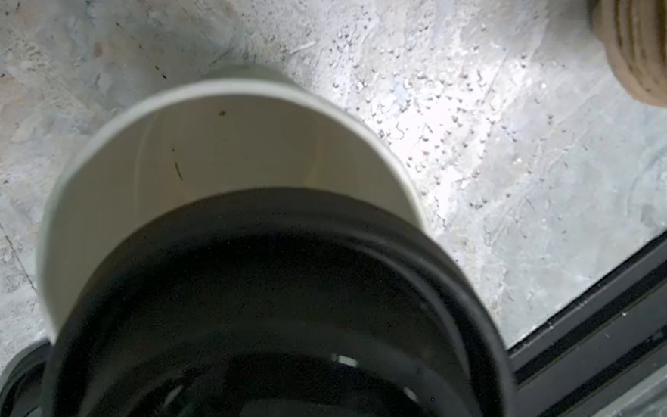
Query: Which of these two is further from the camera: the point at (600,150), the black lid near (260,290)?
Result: point at (600,150)
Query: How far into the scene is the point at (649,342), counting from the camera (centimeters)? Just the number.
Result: 28
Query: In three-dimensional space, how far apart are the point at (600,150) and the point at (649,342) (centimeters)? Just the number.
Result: 10
